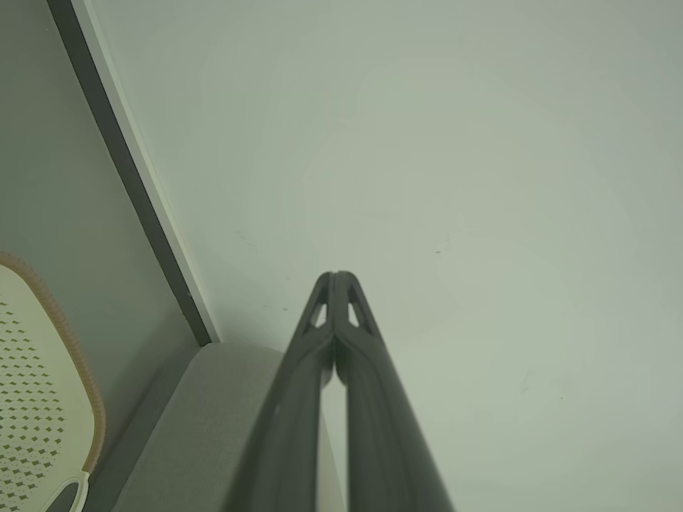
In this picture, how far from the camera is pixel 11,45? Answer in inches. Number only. 17.7
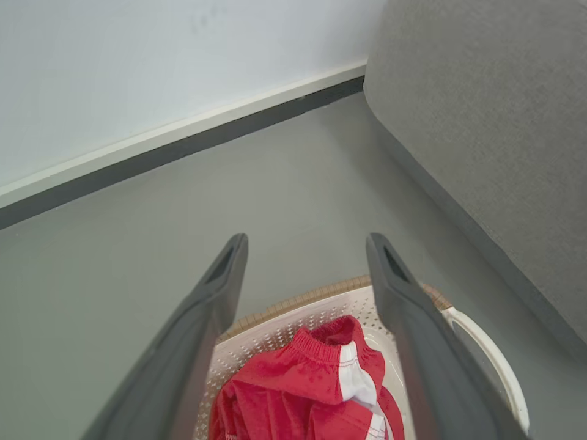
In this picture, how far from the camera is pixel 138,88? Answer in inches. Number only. 16.8
